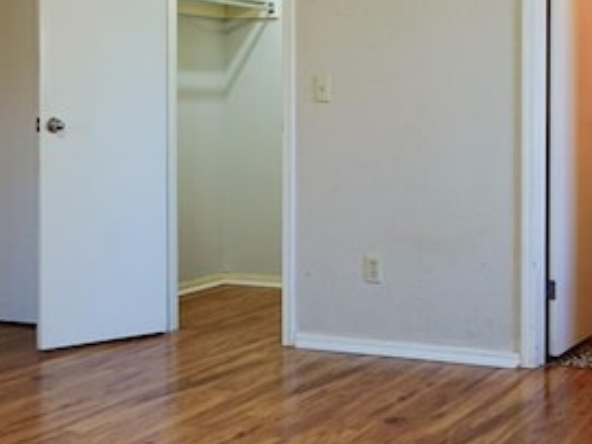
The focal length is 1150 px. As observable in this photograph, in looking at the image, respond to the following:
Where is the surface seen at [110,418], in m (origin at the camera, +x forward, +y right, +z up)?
(3.79, -0.59, -0.63)

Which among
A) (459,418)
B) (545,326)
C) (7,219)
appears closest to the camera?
(459,418)

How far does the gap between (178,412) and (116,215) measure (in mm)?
1394

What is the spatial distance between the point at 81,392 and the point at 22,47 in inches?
75.6

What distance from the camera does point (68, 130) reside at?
4.85 meters

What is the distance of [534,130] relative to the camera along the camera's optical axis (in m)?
4.35

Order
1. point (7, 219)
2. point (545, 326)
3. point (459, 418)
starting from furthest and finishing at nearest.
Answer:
point (7, 219) → point (545, 326) → point (459, 418)

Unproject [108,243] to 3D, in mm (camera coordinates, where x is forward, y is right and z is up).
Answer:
(5004, -800, -89)

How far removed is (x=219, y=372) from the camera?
14.5 feet

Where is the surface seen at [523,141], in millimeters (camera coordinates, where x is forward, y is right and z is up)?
(4368, 872, 309)

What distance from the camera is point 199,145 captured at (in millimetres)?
6345

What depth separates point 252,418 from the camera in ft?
12.3

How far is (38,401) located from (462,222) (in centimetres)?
172

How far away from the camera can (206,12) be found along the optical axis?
6276 mm

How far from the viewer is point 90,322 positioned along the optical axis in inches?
196

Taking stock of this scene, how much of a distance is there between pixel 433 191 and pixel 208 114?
215 centimetres

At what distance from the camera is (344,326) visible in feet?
15.8

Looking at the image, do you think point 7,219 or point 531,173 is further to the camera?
point 7,219

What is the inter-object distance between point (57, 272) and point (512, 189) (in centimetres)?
190

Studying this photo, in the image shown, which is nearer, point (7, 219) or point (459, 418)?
point (459, 418)

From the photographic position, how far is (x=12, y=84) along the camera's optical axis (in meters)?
5.42

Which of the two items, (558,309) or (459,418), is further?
(558,309)

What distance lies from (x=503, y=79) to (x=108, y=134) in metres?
1.71
